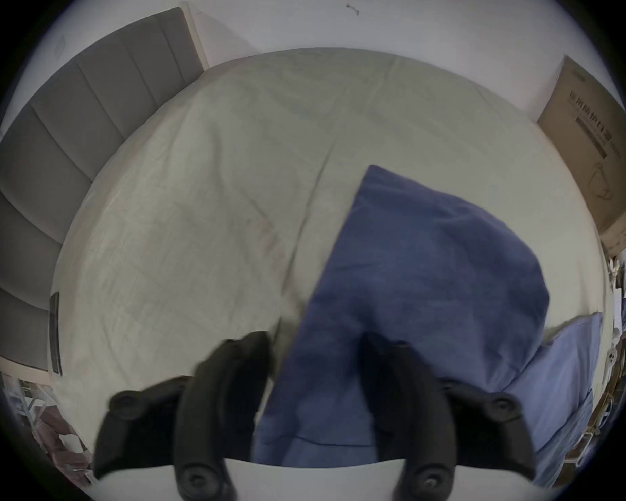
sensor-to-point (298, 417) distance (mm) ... 87
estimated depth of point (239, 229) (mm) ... 136
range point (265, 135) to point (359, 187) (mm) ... 120
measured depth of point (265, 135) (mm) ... 181
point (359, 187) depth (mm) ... 145
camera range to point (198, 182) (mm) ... 161
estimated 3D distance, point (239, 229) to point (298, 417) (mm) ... 134
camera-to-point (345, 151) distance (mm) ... 163
